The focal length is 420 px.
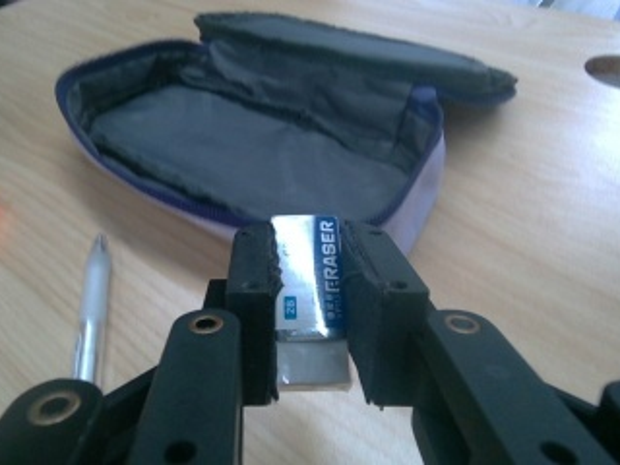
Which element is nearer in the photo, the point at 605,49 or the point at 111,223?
the point at 111,223

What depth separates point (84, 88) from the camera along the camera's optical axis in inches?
9.76

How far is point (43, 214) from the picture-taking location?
0.227 meters

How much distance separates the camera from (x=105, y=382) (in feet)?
0.543

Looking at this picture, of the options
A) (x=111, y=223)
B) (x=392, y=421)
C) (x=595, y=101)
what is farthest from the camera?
(x=595, y=101)

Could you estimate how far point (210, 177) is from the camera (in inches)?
9.10

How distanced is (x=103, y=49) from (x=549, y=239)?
1.210 ft

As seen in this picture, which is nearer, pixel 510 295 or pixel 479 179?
pixel 510 295

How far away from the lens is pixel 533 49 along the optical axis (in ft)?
1.124

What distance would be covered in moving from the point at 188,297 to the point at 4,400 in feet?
0.275

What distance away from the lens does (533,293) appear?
0.196 m

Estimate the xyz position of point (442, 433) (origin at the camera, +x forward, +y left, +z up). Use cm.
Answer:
(6.9, -2.1, -3.2)

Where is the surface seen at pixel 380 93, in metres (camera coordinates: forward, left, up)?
(0.245, -0.040, 0.079)

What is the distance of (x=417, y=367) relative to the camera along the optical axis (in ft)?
0.251

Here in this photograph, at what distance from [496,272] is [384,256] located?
0.137 meters

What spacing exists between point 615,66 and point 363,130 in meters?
0.224

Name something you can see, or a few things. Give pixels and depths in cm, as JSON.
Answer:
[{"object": "pencil case", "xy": [268, 146], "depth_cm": 25.1}]

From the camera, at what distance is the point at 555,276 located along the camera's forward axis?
0.203 m
